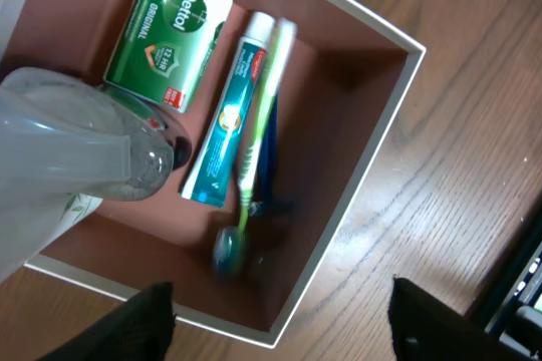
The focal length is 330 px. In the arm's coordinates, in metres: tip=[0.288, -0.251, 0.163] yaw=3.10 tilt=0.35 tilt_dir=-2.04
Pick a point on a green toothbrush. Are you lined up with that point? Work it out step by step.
Green toothbrush: at (230, 240)
Spot straight below the gripper: (242, 196)
Error right in the image ≈ -0.009 m
Error up in the image ≈ -0.036 m
Image right, in the arm's axes = (cos(yaw), sin(yaw)) = (cos(3.10), sin(3.10)) = (-0.999, 0.042)
Image up, in the arm's axes = (-sin(yaw), cos(yaw)) = (-0.042, -0.999)
Move = error right * image right + error up * image up = -0.009 * (-0.999, 0.042) + (-0.036) * (-0.042, -0.999) = (0.011, 0.036) m
New position = tip + move = (0.288, -0.251) + (0.011, 0.036) = (0.299, -0.215) m
Distance to move = sqrt(0.011^2 + 0.036^2) = 0.038 m
Lined up (within 0.02 m)? 0.038 >= 0.02, so no
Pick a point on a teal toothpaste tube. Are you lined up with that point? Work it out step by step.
Teal toothpaste tube: at (208, 178)
Spot straight below the gripper: (242, 196)
Error right in the image ≈ -0.025 m
Error up in the image ≈ 0.014 m
Image right, in the arm's axes = (cos(yaw), sin(yaw)) = (cos(3.10), sin(3.10)) = (-0.999, 0.042)
Image up, in the arm's axes = (-sin(yaw), cos(yaw)) = (-0.042, -0.999)
Move = error right * image right + error up * image up = -0.025 * (-0.999, 0.042) + 0.014 * (-0.042, -0.999) = (0.024, -0.015) m
New position = tip + move = (0.288, -0.251) + (0.024, -0.015) = (0.312, -0.266) m
Distance to move = sqrt(0.024^2 + (-0.015)^2) = 0.028 m
Lined up (within 0.02 m)? 0.028 >= 0.02, so no
